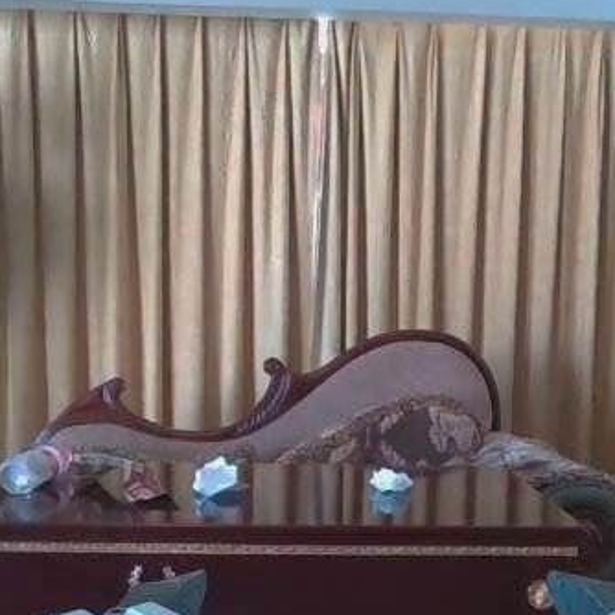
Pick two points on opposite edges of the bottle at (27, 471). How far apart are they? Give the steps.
Real span ≈ 12.7 cm
Opposite edges: (0, 485), (67, 451)
Span in pixels = √((67 - 0)² + (485 - 451)²) = 75 px
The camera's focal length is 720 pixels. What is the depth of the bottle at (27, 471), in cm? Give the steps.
Depth = focal length · real span / span in pixels = 720 · 12.7 / 75 = 121.9 cm
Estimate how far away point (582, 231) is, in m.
3.144
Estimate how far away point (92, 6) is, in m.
2.894
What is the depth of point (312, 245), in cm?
307.1
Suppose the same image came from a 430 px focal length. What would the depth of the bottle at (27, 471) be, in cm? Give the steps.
Depth = focal length · real span / span in pixels = 430 · 12.7 / 75 = 72.8 cm
